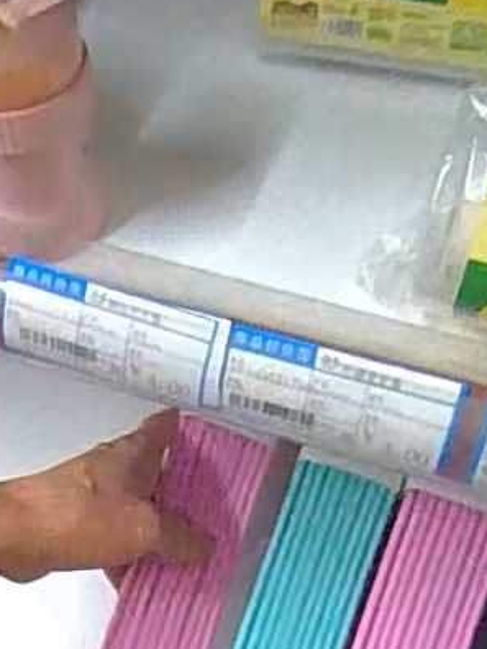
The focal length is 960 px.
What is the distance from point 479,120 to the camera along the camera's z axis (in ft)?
1.00

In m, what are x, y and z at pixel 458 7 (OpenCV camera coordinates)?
(0.080, -0.118, 0.382)

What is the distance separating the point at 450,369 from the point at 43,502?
7.76 inches

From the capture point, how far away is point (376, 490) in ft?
1.65

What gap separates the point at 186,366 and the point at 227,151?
105 millimetres

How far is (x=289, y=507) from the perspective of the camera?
19.90 inches

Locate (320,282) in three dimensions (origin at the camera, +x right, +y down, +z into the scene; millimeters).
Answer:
(27, -14, 342)

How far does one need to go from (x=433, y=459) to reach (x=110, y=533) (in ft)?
0.55

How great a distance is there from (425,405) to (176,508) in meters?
0.23

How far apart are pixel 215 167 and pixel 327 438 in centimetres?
12.6

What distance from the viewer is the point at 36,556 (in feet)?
1.38

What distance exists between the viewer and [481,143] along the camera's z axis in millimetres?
299

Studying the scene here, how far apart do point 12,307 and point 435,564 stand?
0.878 feet

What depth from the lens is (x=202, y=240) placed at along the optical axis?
1.215 feet

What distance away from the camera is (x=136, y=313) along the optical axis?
344 mm

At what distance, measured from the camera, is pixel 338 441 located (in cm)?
34.0

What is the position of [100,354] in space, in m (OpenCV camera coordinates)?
(-0.053, 0.012, 0.352)

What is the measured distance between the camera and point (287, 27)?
1.325ft
